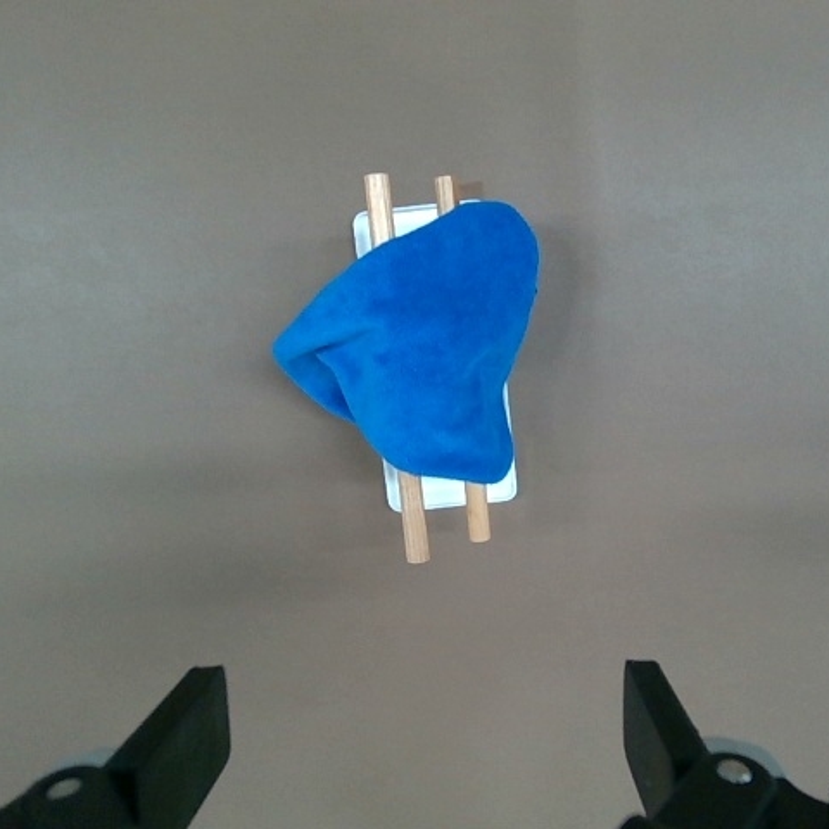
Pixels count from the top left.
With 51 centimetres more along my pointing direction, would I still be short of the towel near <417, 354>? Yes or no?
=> no
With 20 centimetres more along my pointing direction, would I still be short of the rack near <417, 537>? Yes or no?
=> yes
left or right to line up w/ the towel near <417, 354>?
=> left
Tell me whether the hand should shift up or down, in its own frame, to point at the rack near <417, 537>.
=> down
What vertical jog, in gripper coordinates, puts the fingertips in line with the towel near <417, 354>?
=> up by 8.1 centimetres
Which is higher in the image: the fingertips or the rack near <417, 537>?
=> the rack near <417, 537>
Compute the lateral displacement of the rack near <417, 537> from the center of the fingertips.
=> left by 2.5 centimetres
